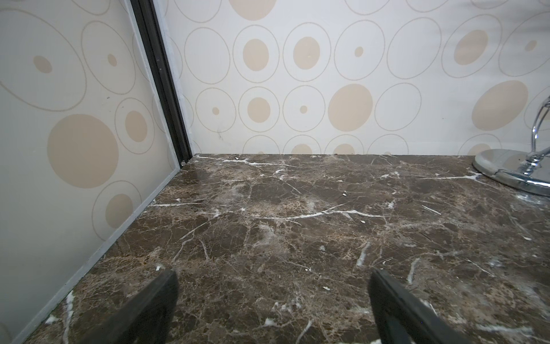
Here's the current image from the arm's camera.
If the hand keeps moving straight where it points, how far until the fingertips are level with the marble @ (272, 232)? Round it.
15 cm or so.
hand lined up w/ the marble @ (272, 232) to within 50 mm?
nope
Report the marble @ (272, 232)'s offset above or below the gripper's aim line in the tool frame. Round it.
It's 11 cm down.
